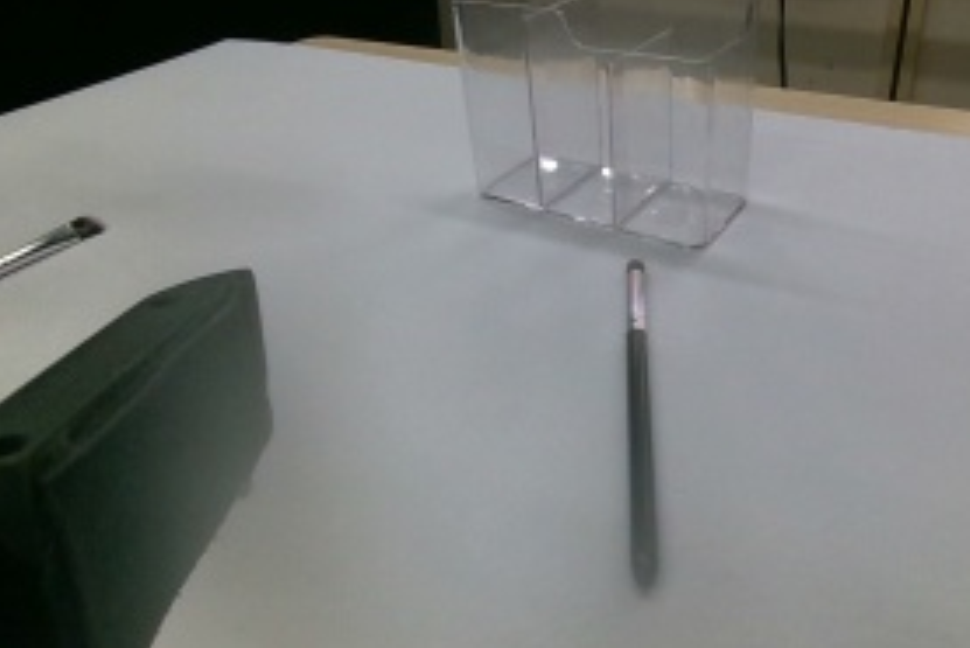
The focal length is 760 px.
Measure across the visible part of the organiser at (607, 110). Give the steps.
Real size: about 13.2 cm
Opposite edges: (467, 104), (750, 115)
Apparent size = sqrt((750 - 467)^2 + (115 - 104)^2) = 283 px
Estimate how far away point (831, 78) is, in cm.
154.4
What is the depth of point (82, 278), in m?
0.34
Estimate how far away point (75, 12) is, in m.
1.07
